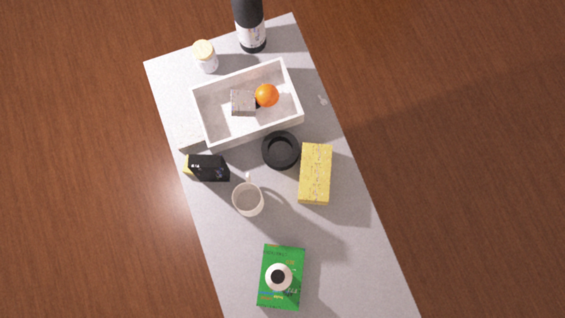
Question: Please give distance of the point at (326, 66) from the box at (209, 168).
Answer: 1.45 meters

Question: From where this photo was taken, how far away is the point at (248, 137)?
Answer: 1.40 meters

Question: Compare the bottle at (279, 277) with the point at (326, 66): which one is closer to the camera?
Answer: the bottle at (279, 277)

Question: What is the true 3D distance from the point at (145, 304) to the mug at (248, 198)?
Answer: 1.15 meters

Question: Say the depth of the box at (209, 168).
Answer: 1.23 meters

